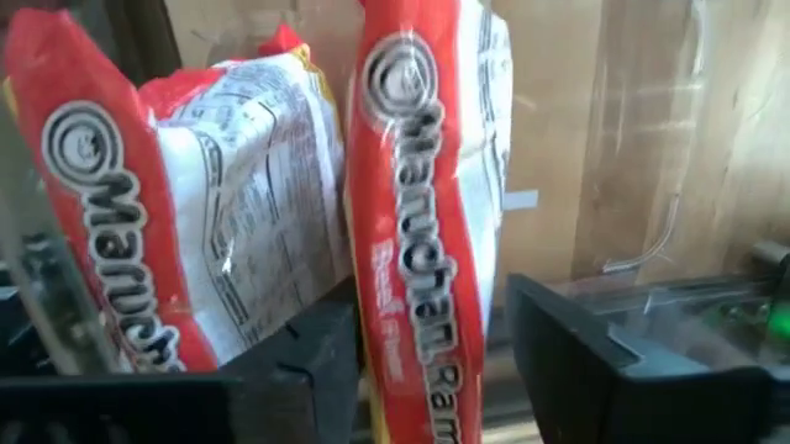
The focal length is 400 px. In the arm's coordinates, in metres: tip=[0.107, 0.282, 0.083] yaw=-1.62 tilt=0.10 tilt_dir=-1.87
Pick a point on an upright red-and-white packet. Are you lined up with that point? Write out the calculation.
Upright red-and-white packet: pixel (420, 234)
Going straight down, the gripper lands at: (441, 289)
Offset right in the image ≈ -0.009 m
Offset up in the image ≈ 0.025 m
Image right, in the arm's axes = (cos(yaw), sin(yaw)) = (cos(-1.62), sin(-1.62)) = (-0.049, -0.999)
Image up, in the arm's axes = (-sin(yaw), cos(yaw)) = (0.999, -0.049)
Move = offset right × image right + offset up × image up = -0.009 × (-0.049, -0.999) + 0.025 × (0.999, -0.049) = (0.025, 0.008) m
Goal = tip + move = (0.107, 0.282) + (0.025, 0.008) = (0.132, 0.290) m
Length of the move = √(0.025² + 0.008²) = 0.026 m
Lined up (within 0.02 m)? 0.026 ≥ 0.02, so no
